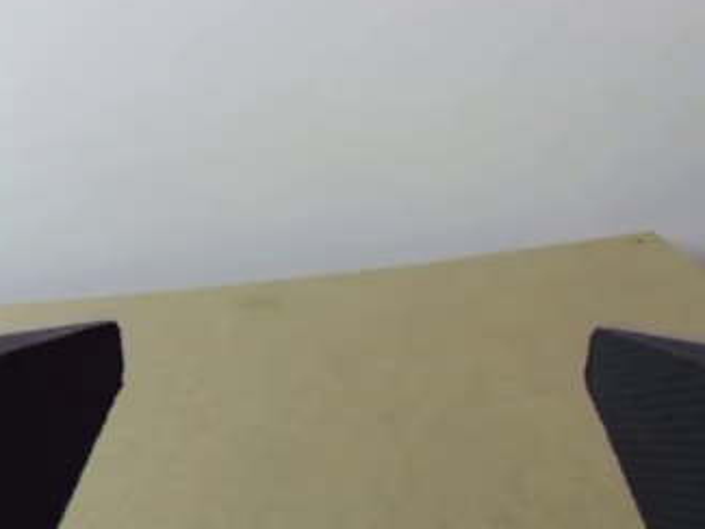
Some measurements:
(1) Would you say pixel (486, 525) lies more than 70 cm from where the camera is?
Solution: nope
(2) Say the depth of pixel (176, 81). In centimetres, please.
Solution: 54.7 cm
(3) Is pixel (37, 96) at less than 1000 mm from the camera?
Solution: yep
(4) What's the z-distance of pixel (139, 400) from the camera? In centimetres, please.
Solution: 40.9 cm
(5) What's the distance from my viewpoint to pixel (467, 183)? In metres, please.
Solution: 0.583 m
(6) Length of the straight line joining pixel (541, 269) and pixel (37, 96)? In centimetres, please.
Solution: 41.0 cm
